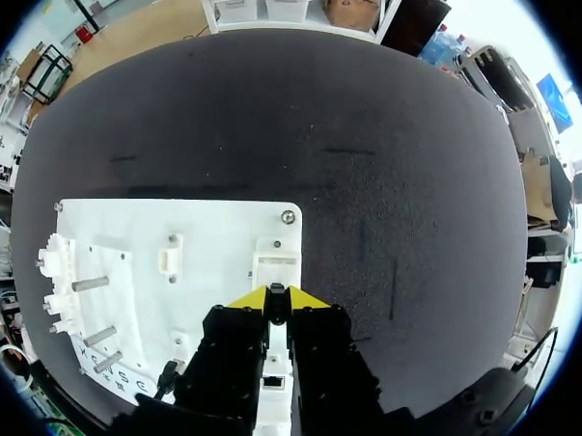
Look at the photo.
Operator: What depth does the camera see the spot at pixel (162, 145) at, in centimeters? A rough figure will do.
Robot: 15
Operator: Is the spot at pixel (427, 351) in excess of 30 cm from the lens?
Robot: no
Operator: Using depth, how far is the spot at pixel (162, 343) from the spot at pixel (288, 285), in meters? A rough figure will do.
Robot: 0.13
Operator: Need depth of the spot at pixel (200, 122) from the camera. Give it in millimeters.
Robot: 152
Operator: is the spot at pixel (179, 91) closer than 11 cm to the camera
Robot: no
